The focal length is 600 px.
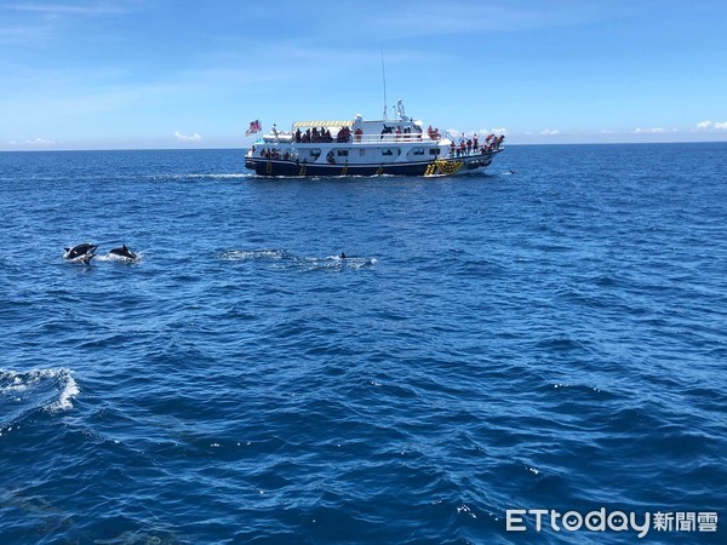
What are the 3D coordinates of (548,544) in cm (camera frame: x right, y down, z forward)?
(410, 603, 1341)

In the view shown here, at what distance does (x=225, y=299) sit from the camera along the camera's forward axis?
107 feet

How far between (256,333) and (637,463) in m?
16.7

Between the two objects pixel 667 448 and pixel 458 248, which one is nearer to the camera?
pixel 667 448

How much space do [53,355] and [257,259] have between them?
18.9 m

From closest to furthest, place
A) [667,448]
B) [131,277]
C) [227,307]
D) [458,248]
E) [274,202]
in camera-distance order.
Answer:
1. [667,448]
2. [227,307]
3. [131,277]
4. [458,248]
5. [274,202]

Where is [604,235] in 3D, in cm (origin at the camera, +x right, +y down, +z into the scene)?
(2036, -313, 5119)

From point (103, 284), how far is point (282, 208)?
34.3 m

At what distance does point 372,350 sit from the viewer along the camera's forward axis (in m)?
25.2

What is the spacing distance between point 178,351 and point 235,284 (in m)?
11.1

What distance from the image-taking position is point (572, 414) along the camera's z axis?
63.6 feet

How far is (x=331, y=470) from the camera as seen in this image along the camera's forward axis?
16.2 metres

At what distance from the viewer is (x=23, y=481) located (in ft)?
51.6

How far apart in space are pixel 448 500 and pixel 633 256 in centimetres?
3303

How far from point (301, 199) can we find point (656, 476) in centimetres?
6406

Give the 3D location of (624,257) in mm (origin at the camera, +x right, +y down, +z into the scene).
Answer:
(18165, -1054, 42062)

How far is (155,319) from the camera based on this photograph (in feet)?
96.5

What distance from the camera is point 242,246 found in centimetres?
4769

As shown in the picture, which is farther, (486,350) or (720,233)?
(720,233)

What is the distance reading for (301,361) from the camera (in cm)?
2419

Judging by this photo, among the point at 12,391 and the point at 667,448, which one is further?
the point at 12,391

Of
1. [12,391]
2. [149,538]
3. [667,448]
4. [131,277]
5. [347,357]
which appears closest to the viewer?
[149,538]

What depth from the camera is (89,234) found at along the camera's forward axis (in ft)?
175
